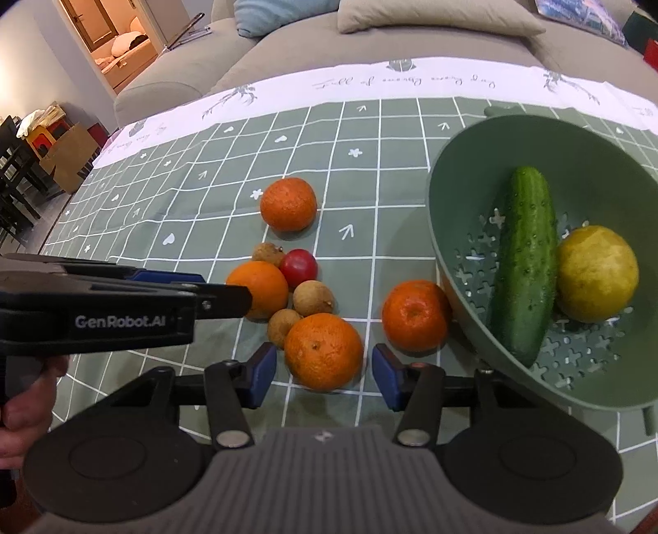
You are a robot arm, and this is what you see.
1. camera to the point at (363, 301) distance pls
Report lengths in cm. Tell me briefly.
The depth of the point at (363, 301) is 21.6 cm.
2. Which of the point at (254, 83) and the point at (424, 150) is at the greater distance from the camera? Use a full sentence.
Between the point at (254, 83) and the point at (424, 150), the object deeper in the scene is the point at (254, 83).
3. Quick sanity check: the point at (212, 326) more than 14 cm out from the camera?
yep
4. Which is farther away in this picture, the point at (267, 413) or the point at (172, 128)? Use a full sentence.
Measured from the camera, the farther of the point at (267, 413) and the point at (172, 128) is the point at (172, 128).
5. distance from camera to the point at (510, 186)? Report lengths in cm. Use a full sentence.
In camera coordinates, the point at (510, 186) has a depth of 18.3 cm.
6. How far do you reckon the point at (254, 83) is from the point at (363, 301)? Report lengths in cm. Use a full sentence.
The point at (254, 83) and the point at (363, 301) sit about 49.0 cm from each other.
